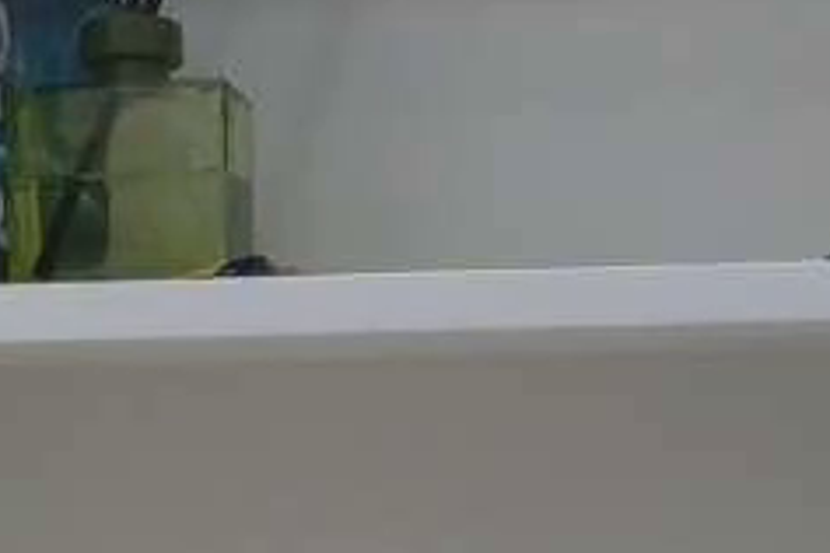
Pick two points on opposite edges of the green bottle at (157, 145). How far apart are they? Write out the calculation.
Real size: about 9.2 cm
Edge pixels: (15, 145), (250, 145)
Apparent size = 250 - 15 = 235 px
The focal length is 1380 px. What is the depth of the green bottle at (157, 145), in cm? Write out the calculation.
Depth = focal length * real size / apparent size = 1380 * 9.2 / 235 = 54.0 cm
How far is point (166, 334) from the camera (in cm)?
41.7
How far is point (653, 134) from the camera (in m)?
0.653
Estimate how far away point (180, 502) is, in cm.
65.6
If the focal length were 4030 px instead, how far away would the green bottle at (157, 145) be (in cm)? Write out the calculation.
Depth = focal length * real size / apparent size = 4030 * 9.2 / 235 = 157.8 cm
